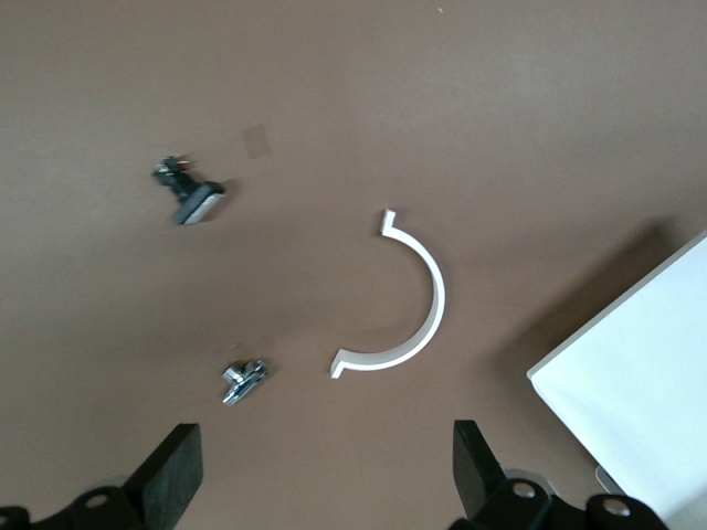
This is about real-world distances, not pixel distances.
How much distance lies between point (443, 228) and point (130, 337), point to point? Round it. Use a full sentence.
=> A straight line from point (443, 228) to point (130, 337) would be 36 centimeters long.
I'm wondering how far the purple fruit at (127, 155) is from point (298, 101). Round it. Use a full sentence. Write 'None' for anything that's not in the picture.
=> None
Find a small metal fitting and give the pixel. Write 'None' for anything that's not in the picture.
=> (244, 381)
